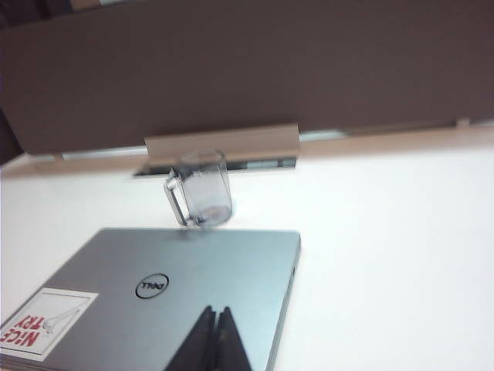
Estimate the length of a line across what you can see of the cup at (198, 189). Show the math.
Physical span ≈ 9.4 cm
Opposite edges: (166, 194), (228, 185)
Span in the image = √((228 - 166)² + (194 - 185)²) = 63 px
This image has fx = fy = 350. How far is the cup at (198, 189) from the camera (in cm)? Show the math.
Distance from the camera = focal length × physical span / span in the image = 350 × 9.4 / 63 = 52.2 cm
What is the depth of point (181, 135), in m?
0.82
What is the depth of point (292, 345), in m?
0.34
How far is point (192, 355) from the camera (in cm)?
7.9
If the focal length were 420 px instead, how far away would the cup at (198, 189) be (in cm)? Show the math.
Distance from the camera = focal length × physical span / span in the image = 420 × 9.4 / 63 = 62.7 cm
